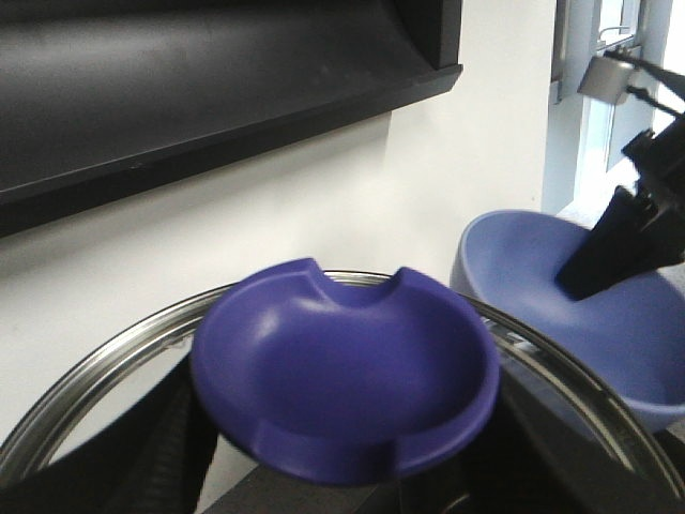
Measured from the camera, pixel (100, 471) is 7.0 cm away.
The direct distance between pixel (16, 89) and pixel (474, 323) works out to 24.0 cm.
The estimated depth of pixel (474, 323) from the camera is 10.8 cm.
Between pixel (360, 367) and pixel (85, 109), the one that comes first in depth is pixel (360, 367).
A straight line from pixel (74, 196) to pixel (360, 367) would be 20.1 cm long.
The estimated depth of pixel (74, 196) from the camera is 25.1 cm.
